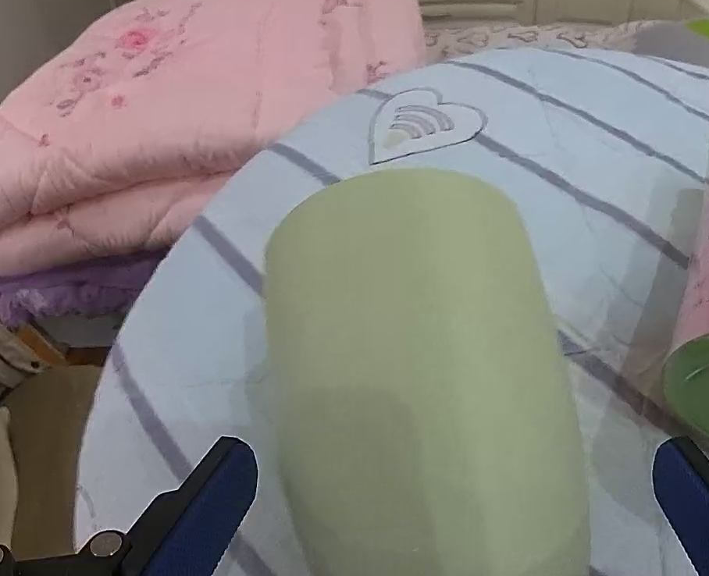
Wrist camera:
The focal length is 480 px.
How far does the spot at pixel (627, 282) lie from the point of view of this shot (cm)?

around 17 cm

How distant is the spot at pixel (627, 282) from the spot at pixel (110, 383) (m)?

around 0.22 m

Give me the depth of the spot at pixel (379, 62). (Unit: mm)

around 792 mm

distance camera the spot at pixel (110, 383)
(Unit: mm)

around 187 mm

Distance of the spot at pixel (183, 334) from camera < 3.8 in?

no

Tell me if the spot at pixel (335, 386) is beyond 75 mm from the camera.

yes

